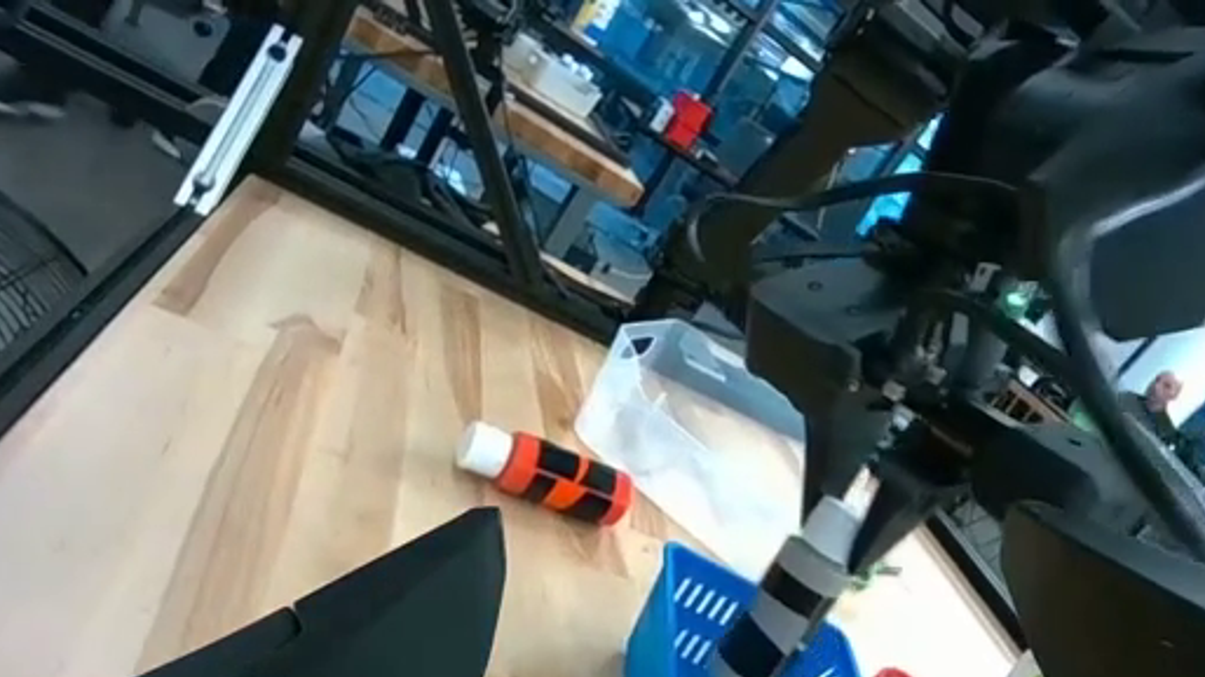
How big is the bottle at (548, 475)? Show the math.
Physical size ≈ 10.0 cm
Endpoints: (463, 441), (626, 506)
Apparent size = √((626 − 463)² + (506 − 441)²) = 175 px
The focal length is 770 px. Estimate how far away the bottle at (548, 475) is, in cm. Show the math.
Distance from the camera = focal length × physical size ÷ apparent size = 770 × 10.0 ÷ 175 = 44.0 cm
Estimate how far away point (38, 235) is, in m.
0.843
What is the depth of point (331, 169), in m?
0.618
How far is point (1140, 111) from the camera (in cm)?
18.4
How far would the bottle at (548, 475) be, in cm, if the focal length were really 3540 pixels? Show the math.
Distance from the camera = focal length × physical size ÷ apparent size = 3540 × 10.0 ÷ 175 = 202.3 cm
